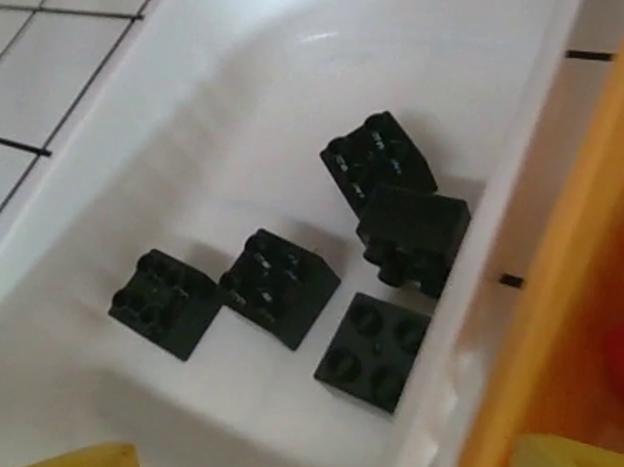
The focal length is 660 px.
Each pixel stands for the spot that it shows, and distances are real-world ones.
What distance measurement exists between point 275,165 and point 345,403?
0.365 feet

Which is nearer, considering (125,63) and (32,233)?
(32,233)

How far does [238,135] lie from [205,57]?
0.037m

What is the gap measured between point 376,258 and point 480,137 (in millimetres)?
69

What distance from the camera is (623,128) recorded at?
16.9 centimetres

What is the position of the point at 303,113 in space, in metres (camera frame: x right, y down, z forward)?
(-0.004, -0.053, 0.292)

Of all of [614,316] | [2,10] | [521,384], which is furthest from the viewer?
[2,10]

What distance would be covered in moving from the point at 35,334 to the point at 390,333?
0.433ft

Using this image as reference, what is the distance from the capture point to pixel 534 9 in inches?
9.35

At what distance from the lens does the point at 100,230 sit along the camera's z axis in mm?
259

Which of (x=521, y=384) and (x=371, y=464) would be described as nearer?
(x=521, y=384)

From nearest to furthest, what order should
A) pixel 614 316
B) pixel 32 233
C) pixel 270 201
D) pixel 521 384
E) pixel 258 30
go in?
1. pixel 521 384
2. pixel 614 316
3. pixel 32 233
4. pixel 270 201
5. pixel 258 30

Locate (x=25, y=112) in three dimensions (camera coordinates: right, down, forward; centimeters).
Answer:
(-16.9, -7.2, 38.5)

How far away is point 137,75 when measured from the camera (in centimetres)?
26.0

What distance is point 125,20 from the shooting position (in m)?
0.393

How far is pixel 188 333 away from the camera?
0.810 feet

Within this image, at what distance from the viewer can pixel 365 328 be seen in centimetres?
20.4

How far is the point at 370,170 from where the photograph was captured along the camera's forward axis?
0.235m

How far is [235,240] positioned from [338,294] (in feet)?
0.184

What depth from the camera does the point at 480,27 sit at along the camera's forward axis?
26.5 cm

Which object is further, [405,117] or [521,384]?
[405,117]

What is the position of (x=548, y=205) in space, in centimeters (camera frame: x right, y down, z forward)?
(8.1, -1.0, 22.5)

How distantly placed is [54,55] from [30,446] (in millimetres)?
268
